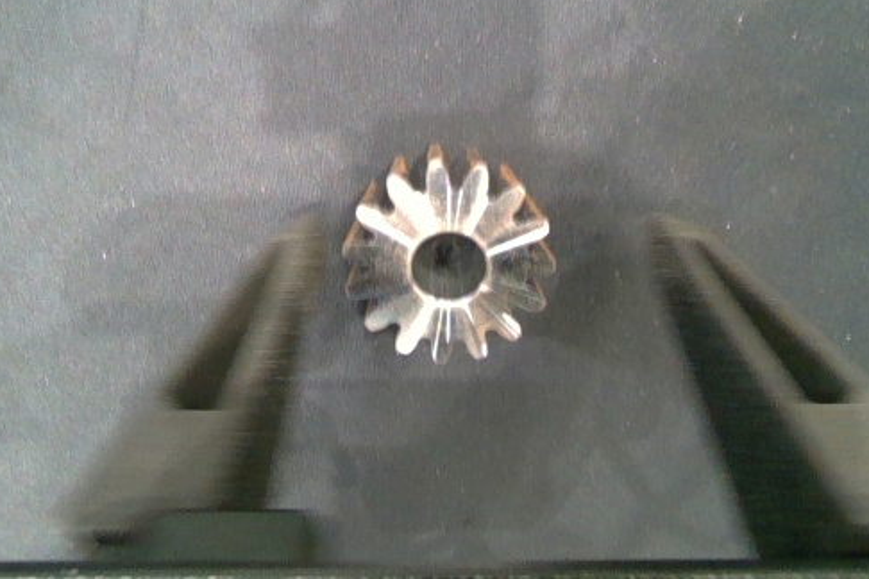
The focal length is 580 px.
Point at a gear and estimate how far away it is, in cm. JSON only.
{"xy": [447, 254], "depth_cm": 11.5}
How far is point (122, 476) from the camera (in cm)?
6.8
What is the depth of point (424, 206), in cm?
10.8
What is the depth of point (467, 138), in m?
0.130
